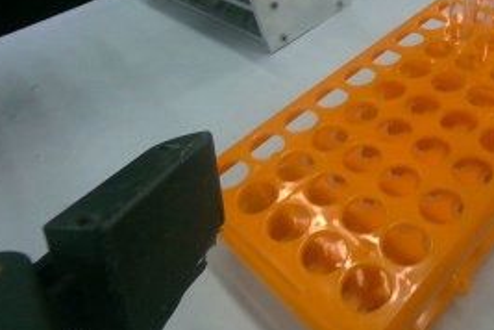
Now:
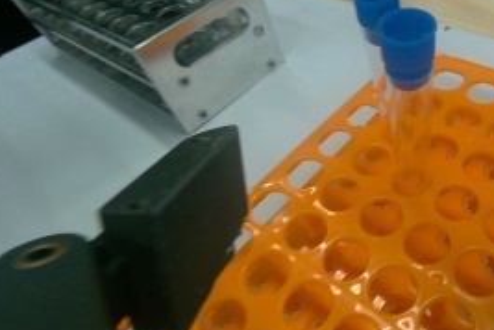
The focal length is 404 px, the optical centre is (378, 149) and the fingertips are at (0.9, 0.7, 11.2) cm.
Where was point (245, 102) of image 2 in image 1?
[317, 32]
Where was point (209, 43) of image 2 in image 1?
out of view
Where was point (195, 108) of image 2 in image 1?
[278, 31]
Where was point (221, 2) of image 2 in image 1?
out of view
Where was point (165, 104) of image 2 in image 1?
[256, 25]
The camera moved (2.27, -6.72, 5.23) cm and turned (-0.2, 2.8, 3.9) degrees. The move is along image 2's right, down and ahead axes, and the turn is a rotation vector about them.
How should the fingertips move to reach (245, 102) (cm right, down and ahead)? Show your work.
Match in image 1: (317, 32)
Lens distortion: small
Corrected for the turn = (317, 32) rotated by (0.2, -2.8, -3.9) degrees = (289, 35)
Shift in y = 35 − 102 = -67 px
Pixels from centre = 35 − 149 = -114 px
Depth = (focal length × move down − pixels from centre × move ahead) ÷ shift = (404 × (-6.72) − (-114) × 5.23) ÷ (-67) = (-2714.88 − (-596.22)) ÷ (-67) = -2118.66 ÷ (-67) = 31.6 cm
Right of the camera = (x − centre x) × depth ÷ focal length = (245 − 378) × 31.6 ÷ 404 = -10.4 cm
Down from the camera = (y − centre y) × depth ÷ focal length = (102 − 149) × 31.6 ÷ 404 = -3.7 cm
From the fingertips = (right, down, depth) − fingertips = (-10.4, -3.7, 31.6) − (0.9, 0.7, 11.2) = (-11.3, -4.4, 20.4) cm
Between the fingers? no
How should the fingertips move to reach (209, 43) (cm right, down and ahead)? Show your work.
Match in image 1: out of view, so can't triangulate
Depth by eye ≈ 28.7 cm
Right of the camera = (x − centre x) × depth ÷ focal length = (209 − 378) × 28.7 ÷ 404 = -12.0 cm
Down from the camera = (y − centre y) × depth ÷ focal length = (43 − 149) × 28.7 ÷ 404 = -7.5 cm
From the fingertips = (right, down, depth) − fingertips = (-12.0, -7.5, 28.7) − (0.9, 0.7, 11.2) = (-12.9, -8.2, 17.5) cm
Between the fingers? no
